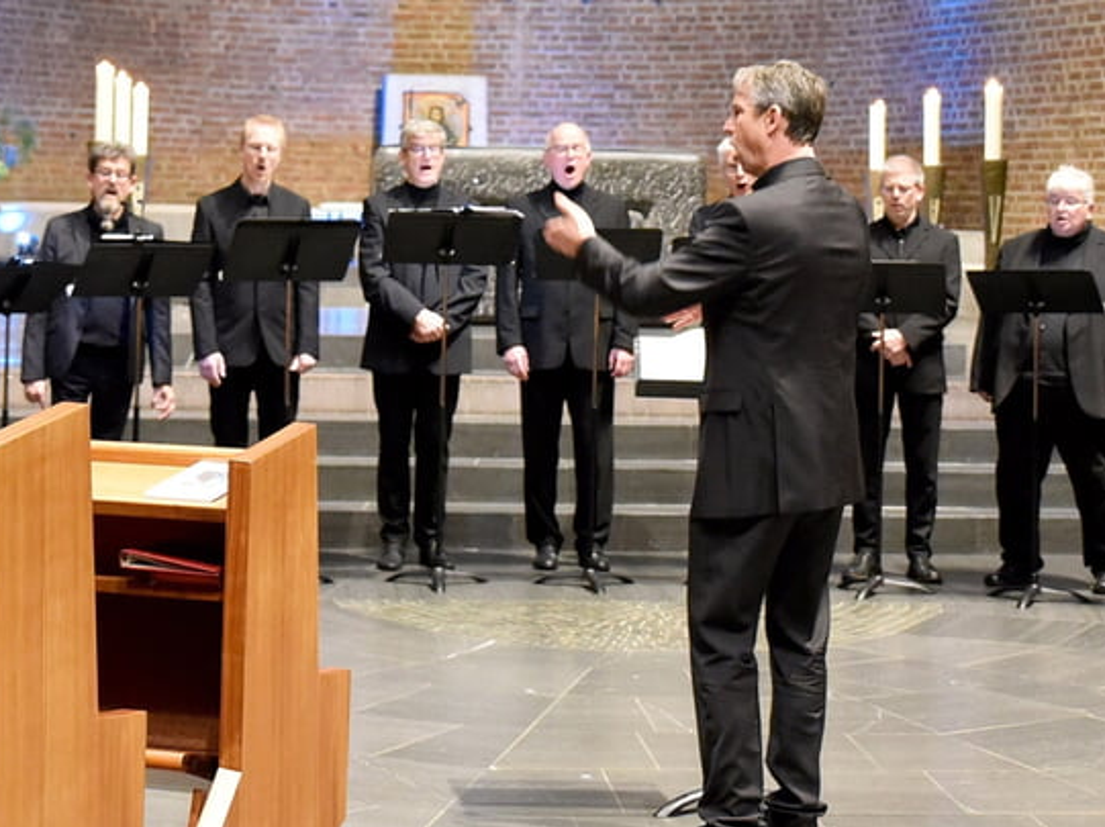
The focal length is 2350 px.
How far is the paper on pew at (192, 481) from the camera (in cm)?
373.8
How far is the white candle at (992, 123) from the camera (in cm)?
872.7
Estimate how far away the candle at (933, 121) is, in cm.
878.1
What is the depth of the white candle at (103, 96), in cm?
893.0
